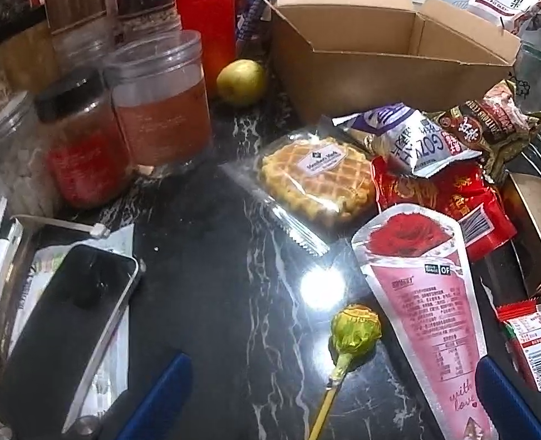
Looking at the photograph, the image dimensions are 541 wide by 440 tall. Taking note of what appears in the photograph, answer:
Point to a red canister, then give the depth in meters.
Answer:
(205, 22), 0.325 meters

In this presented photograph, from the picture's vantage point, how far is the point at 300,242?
0.215 m

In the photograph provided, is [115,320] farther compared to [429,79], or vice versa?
[429,79]

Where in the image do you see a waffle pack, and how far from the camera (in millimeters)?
(316, 180), 237 millimeters

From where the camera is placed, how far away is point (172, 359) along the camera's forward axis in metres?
0.095

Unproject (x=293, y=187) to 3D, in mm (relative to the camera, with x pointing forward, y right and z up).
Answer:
(236, 15, 23)

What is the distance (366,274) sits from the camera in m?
0.181

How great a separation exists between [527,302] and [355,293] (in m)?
0.120

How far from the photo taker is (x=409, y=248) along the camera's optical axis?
186mm

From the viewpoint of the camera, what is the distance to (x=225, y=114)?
1.209 feet

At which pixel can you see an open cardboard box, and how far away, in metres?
(377, 44), 0.485 metres

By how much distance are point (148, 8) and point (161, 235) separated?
20.5 cm

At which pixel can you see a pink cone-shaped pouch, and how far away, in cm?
(430, 322), 15.7 cm

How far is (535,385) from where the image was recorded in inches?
5.27

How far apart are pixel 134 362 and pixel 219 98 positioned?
1.034ft

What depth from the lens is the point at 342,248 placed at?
22.8 cm

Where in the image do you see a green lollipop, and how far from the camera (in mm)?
[352,342], 159 mm

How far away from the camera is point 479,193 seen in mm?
200

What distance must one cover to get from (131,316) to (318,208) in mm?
142

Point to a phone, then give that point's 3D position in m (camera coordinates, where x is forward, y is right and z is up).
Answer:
(77,322), at (0.187, -0.127, -0.061)

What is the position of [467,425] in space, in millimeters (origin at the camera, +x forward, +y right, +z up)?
(128, 96, -103)

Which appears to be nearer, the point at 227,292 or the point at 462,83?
the point at 227,292

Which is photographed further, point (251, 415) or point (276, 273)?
point (276, 273)
